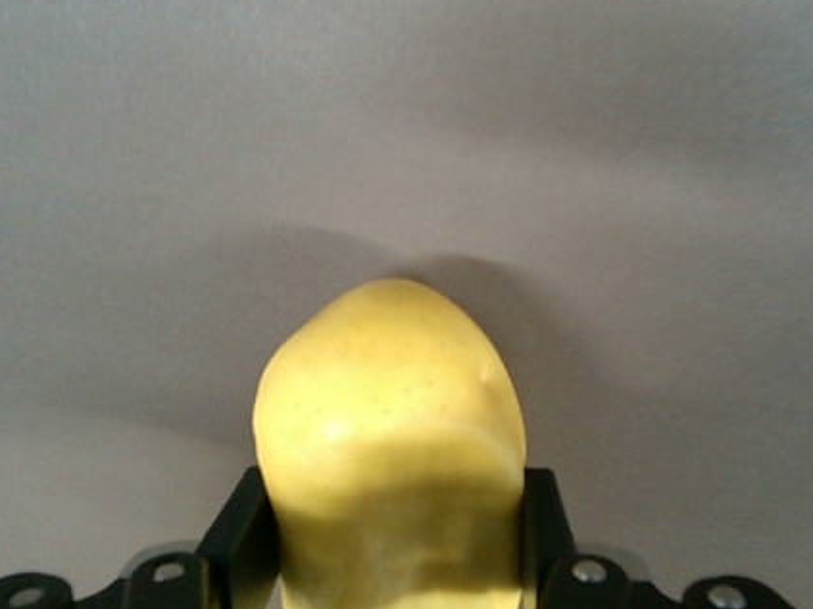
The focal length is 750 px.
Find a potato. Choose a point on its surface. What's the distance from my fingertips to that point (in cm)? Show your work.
Where the fingertips would meet: at (399, 539), depth ≈ 16.4 cm
Potato: at (387, 414), depth ≈ 13.4 cm
Forward = object depth - fingertip depth = 13.4 - 16.4 = -3.0 cm
Right of the fingertips ≈ 0.0 cm
Down from the fingertips ≈ -3.4 cm
Distance = √(forward² + right² + down²) = √((-3.0)² + 0.0² + (-3.4)²) = 4.5 cm
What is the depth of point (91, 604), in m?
0.117
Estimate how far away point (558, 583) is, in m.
0.112
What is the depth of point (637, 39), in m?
0.151
